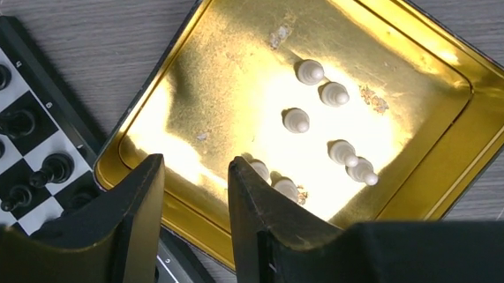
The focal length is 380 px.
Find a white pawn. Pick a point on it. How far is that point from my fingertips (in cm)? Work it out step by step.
Where the fingertips would meet: pixel (193, 163), depth ~ 14.9 cm
White pawn: pixel (342, 152), depth ~ 24.1 cm
Forward = object depth - fingertip depth = 24.1 - 14.9 = 9.2 cm
Right of the fingertips ~ 9.2 cm
Down from the fingertips ~ 0.4 cm
Straight-line distance = sqrt(forward**2 + right**2 + down**2) = sqrt(9.2**2 + 9.2**2 + 0.4**2) = 13.0 cm
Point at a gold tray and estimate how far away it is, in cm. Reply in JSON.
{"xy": [292, 6], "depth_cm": 23.5}
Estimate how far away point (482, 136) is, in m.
0.207
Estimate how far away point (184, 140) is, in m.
0.252
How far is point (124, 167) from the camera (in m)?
0.251
